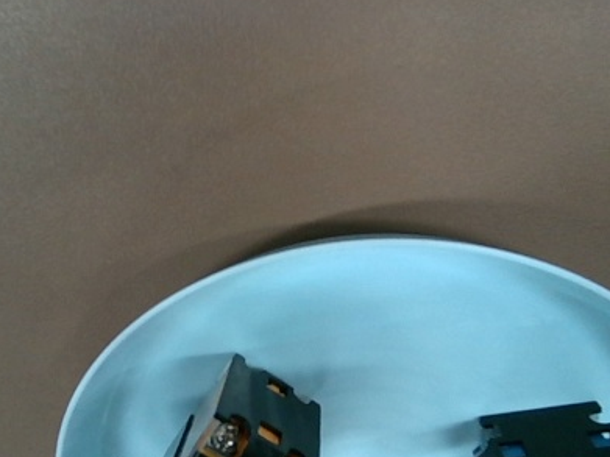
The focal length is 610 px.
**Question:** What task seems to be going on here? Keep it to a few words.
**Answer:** Unclear, possibly picking up small parts

**Question:** If you stretched a string from the spot at pixel (x=453, y=376) straight to the blue plate seen at (x=392, y=326), how long would it be (centimeters)?
**Answer:** 2.5 cm.

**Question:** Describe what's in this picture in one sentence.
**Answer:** A pale blue round plate or dish sits on a brown surface, with a dark boxy part with a metal screw at its lower left and another dark piece at the lower right, both cut off by the frame.

**Question:** what depth is the spot at pixel (x=368, y=136) at
(in centimeters)
**Answer:** 14.3 cm.

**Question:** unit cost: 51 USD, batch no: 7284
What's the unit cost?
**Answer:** The unit cost is 51 USD.

**Question:** Depth estimate for the blue plate seen at (x=392, y=326), please. (in centimeters)
**Answer:** 16.3 cm.

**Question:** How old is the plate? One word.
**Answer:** Unknown

